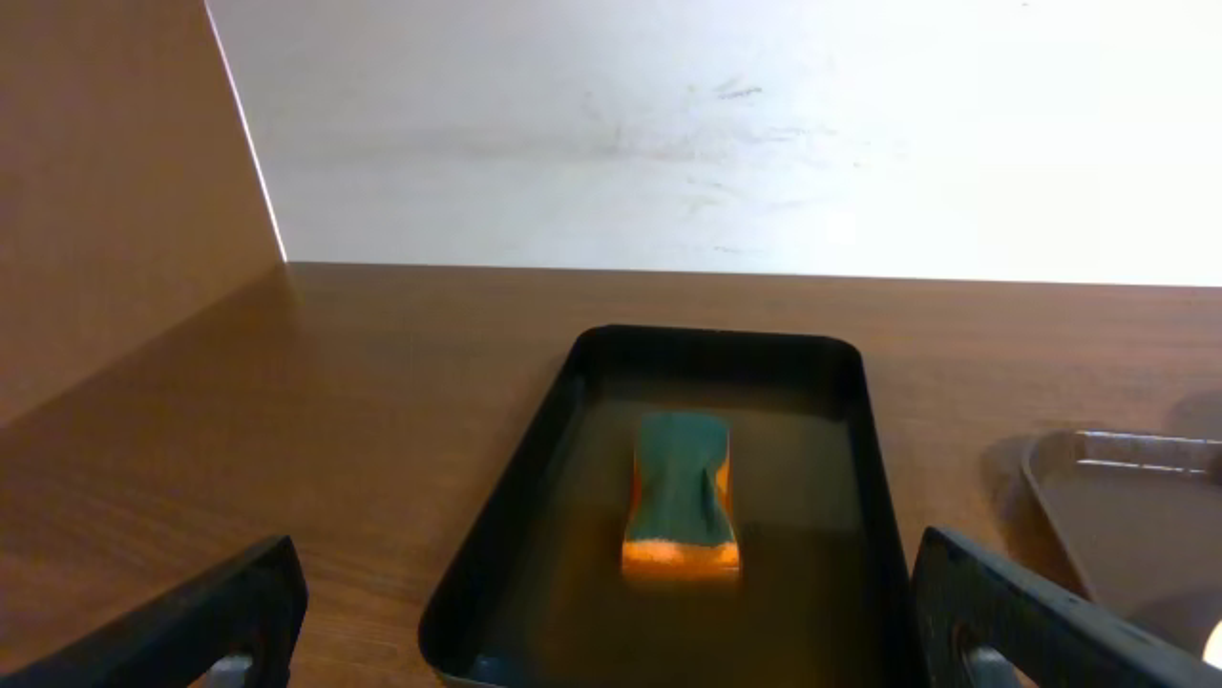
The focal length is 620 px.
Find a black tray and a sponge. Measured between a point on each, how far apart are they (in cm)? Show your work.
Black tray: at (537, 620), depth ≈ 28.5 cm
Sponge: at (680, 543), depth ≈ 29.7 cm
Difference in the image plane ≈ 7.4 cm
Depth difference = 29.7 - 28.5 = 1.2 cm
Distance = √(difference in the image plane² + depth difference²) = √(7.4² + 1.2²) = 7.5 cm
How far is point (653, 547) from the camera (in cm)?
30.1
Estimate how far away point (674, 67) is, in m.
0.54
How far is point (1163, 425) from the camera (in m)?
0.38
